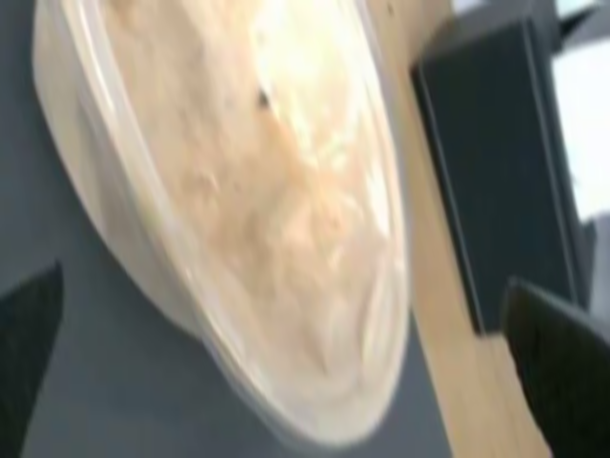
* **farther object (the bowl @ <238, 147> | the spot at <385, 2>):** the spot at <385, 2>
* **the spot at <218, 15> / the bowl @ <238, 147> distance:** 41 mm
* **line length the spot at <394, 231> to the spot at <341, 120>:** 45 mm
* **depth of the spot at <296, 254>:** 252 mm
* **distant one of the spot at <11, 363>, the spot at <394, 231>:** the spot at <394, 231>
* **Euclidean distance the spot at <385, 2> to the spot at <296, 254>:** 274 mm
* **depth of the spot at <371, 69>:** 268 mm
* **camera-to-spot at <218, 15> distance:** 234 mm
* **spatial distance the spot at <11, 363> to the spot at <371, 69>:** 202 mm
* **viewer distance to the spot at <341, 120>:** 266 mm
